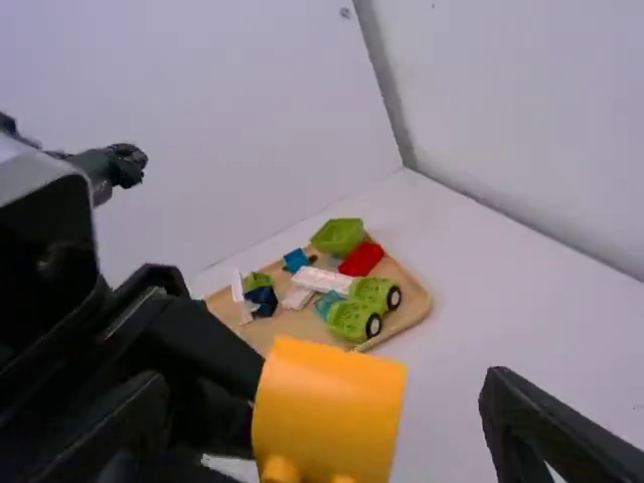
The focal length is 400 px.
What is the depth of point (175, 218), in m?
0.729
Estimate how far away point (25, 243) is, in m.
0.087
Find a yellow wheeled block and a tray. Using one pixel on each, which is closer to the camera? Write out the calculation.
Yellow wheeled block: pixel (327, 401), depth: about 8.4 cm
Tray: pixel (300, 324), depth: about 52.3 cm
Compare the depths: 8.4 < 52.3
Closer: yellow wheeled block
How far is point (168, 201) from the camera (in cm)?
71.3
